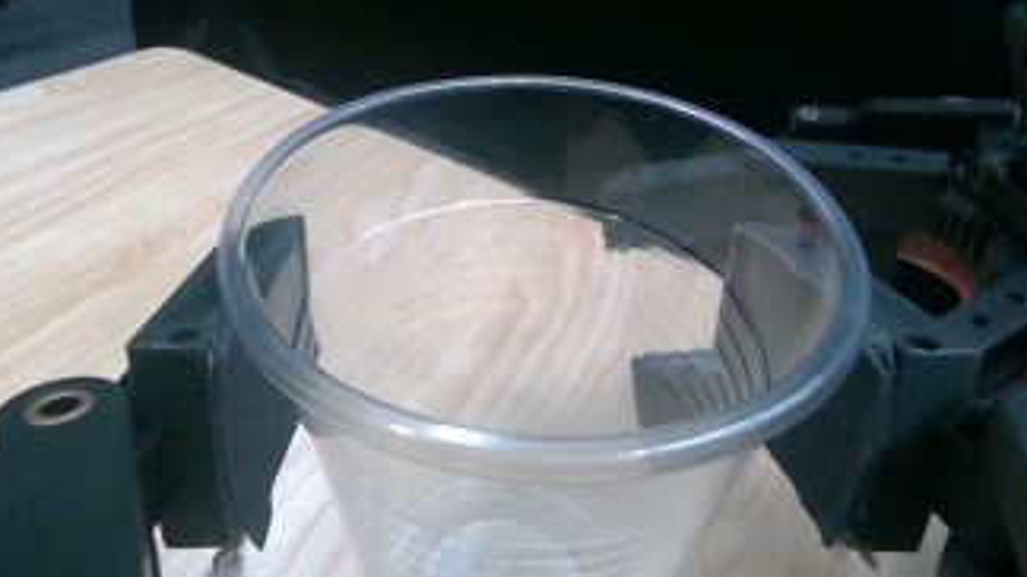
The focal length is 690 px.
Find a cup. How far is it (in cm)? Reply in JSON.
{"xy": [543, 271], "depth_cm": 13.1}
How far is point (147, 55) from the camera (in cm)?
51.5
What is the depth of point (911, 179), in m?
0.173
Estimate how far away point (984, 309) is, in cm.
13.6
